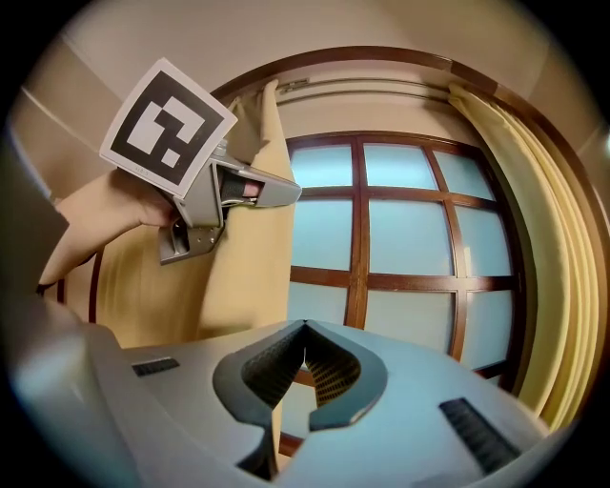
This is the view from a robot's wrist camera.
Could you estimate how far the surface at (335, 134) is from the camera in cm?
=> approximately 50.6cm
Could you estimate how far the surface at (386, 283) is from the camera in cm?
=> approximately 31.9cm
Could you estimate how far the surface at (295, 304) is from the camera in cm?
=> approximately 36.1cm
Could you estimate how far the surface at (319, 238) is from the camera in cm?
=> approximately 40.1cm
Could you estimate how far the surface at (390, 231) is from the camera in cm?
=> approximately 35.5cm
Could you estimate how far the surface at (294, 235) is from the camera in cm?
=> approximately 43.2cm
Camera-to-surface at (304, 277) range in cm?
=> approximately 37.7cm
